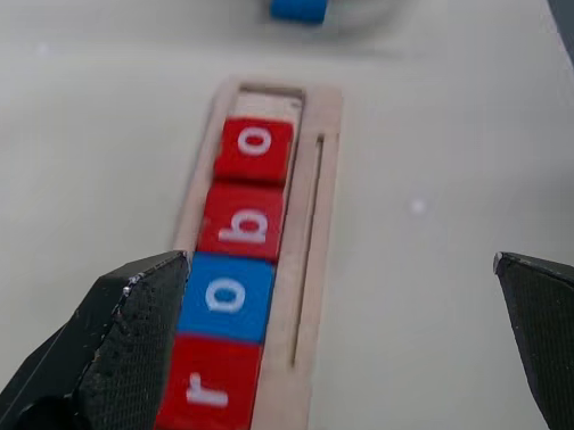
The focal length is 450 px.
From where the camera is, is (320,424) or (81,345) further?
(320,424)

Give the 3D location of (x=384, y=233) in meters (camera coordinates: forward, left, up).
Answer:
(0.180, -0.039, -0.008)

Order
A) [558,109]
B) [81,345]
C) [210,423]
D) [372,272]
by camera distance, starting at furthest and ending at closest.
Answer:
[558,109] > [372,272] > [210,423] > [81,345]

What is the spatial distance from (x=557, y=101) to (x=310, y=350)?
17.8 centimetres

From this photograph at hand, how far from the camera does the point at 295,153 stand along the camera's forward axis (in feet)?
0.654

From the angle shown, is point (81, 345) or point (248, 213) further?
point (248, 213)

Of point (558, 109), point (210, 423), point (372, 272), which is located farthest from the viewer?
point (558, 109)

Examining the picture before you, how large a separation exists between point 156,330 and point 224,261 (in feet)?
0.275

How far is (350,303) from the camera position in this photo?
16.5 cm

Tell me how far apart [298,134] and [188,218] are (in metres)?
0.063

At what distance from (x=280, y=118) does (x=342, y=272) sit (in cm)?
7.9

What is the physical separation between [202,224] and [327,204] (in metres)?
0.051

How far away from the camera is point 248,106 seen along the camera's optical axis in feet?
0.693

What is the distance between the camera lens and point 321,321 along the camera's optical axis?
0.161m

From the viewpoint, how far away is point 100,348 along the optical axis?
63mm

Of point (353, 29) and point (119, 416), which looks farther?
point (353, 29)

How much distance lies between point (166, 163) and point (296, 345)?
0.310 ft

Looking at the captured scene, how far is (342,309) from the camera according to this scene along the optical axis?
16.3cm

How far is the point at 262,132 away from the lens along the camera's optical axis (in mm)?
198

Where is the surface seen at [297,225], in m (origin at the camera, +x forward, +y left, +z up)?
(0.177, -0.004, -0.004)

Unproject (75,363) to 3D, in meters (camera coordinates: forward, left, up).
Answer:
(0.060, 0.029, -0.020)

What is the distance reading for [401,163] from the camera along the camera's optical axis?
0.649ft

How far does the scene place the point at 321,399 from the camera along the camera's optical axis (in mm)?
148
